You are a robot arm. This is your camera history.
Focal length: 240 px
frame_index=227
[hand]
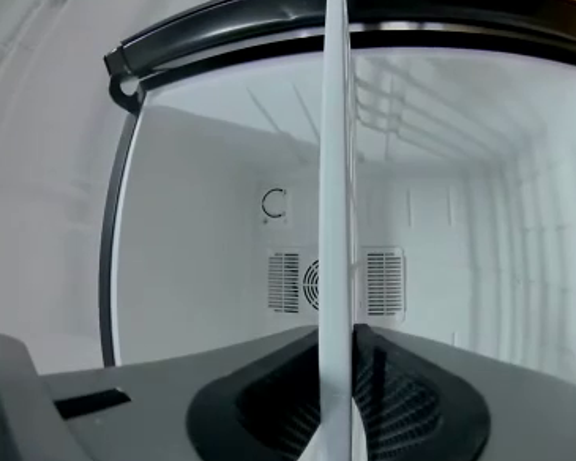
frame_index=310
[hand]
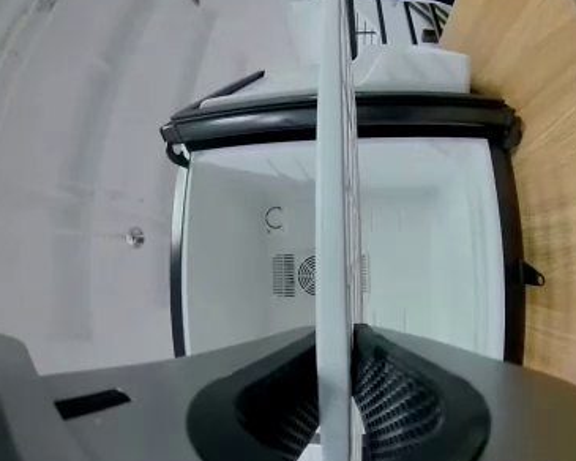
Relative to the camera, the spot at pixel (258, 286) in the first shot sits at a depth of thirty-six centimetres.
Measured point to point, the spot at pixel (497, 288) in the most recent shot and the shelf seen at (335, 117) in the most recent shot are twenty-eight centimetres apart.
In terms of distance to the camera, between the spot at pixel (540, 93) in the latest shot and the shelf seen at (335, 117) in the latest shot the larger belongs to the spot at pixel (540, 93) in the latest shot.
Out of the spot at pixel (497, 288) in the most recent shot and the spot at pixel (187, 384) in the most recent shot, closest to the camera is the spot at pixel (187, 384) in the most recent shot.
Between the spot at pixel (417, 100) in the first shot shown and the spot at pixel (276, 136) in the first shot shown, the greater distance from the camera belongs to the spot at pixel (276, 136) in the first shot shown.
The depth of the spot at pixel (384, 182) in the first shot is thirty-one centimetres.
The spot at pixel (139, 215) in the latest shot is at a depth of two hundred sixty-nine centimetres.
